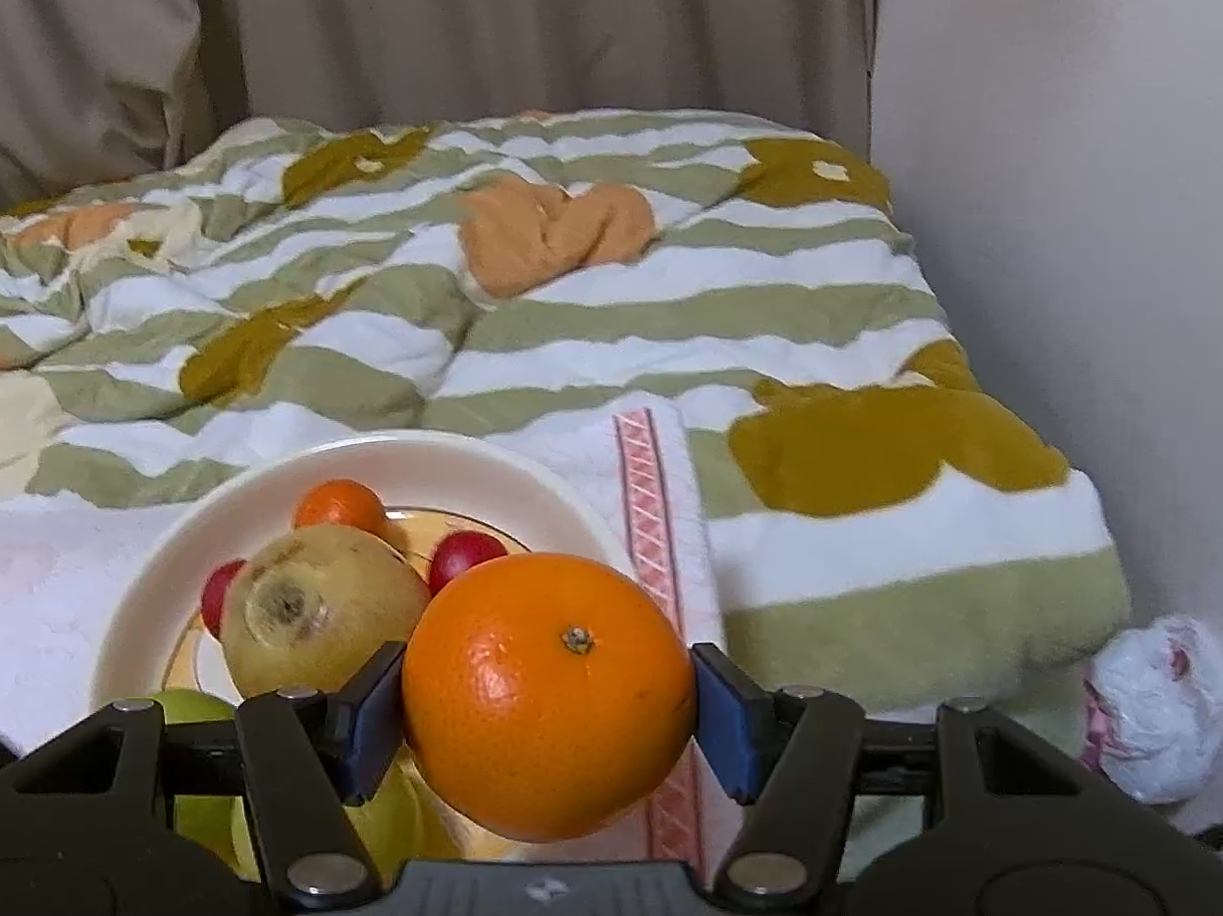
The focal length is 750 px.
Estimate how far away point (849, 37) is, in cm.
97.8
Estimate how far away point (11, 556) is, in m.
0.32
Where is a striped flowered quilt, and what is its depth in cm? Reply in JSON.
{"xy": [145, 339], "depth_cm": 75.6}
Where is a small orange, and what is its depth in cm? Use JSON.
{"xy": [346, 502], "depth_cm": 27.2}
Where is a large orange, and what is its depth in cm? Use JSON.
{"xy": [547, 684], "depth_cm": 11.3}
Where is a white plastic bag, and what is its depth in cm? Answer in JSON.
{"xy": [1162, 684], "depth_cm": 44.0}
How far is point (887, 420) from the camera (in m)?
0.44
